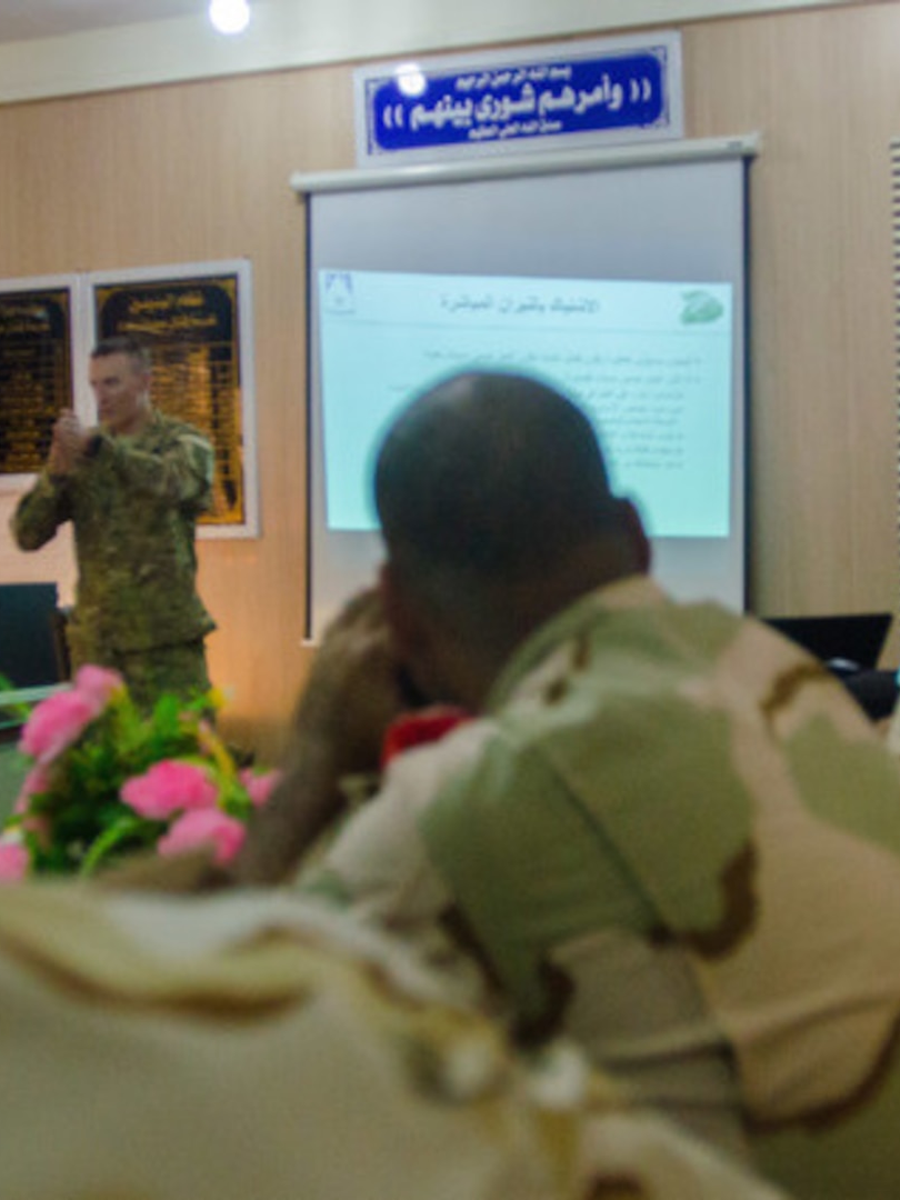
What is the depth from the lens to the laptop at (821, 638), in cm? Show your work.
Edges: (763, 620), (892, 616)
Actual size across the line of sight ≈ 22.8 cm
Size in pixels = sqrt((892 - 763)^2 + (620 - 616)^2) = 129 px
Focal length ≈ 1700 px
Distance = focal length * actual size / size in pixels = 1700 * 22.8 / 129 = 300.5 cm
